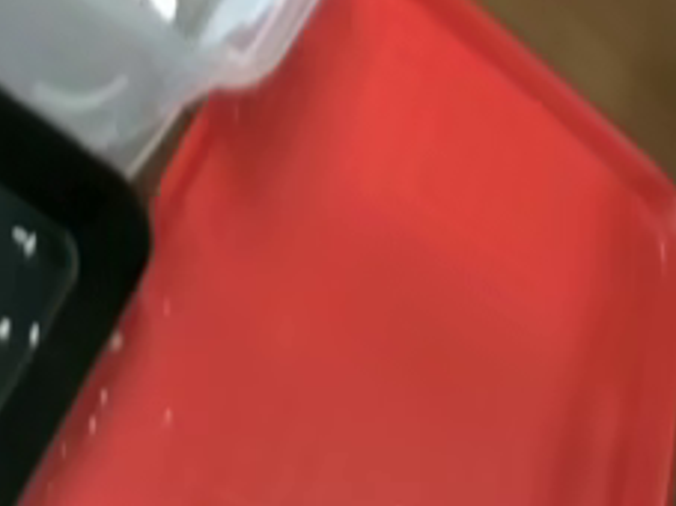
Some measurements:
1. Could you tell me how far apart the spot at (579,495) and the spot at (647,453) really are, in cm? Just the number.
5.1
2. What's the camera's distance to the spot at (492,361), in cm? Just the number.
46.0
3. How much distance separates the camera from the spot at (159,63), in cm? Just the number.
28.6
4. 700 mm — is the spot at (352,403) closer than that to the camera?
Yes.
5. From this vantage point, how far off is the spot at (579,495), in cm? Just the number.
47.1
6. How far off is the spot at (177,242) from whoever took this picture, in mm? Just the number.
375
